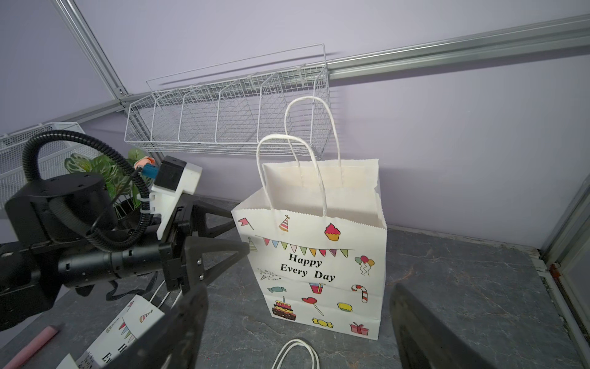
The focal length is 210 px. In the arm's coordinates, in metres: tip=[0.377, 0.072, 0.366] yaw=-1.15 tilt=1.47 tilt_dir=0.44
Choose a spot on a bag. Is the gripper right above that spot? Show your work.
Bag: pixel (319, 265)
Going straight down, the gripper lands: below the picture
Gap right in the picture ≈ 0.001 m
Gap up in the picture ≈ 0.128 m
Picture right, in the arm's axes = (cos(yaw), sin(yaw)) = (cos(-1.15), sin(-1.15)) = (0.408, -0.913)
Picture up, in the arm's axes = (-sin(yaw), cos(yaw)) = (0.913, 0.408)
Move = gap right * picture right + gap up * picture up = 0.001 * (0.408, -0.913) + 0.128 * (0.913, 0.408) = (0.117, 0.051) m
Target = tip + move = (0.377, 0.072) + (0.117, 0.051) = (0.494, 0.123) m
Distance to move = sqrt(0.117^2 + 0.051^2) = 0.128 m
Lined up (within 0.02 m)? 0.128 >= 0.02, so no
